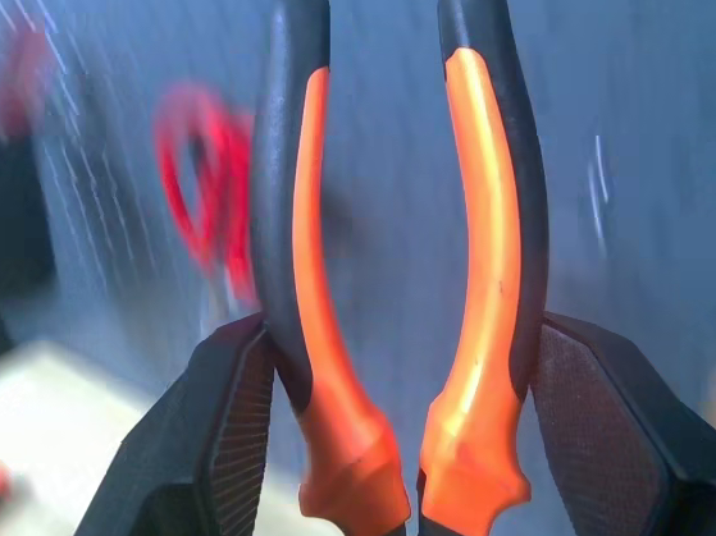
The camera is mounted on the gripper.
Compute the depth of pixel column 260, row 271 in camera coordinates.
~9.0 cm

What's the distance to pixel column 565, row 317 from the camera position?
~8.9 cm

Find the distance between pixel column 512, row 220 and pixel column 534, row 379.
~3.0 cm

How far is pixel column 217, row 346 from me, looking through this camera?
~8.1 cm

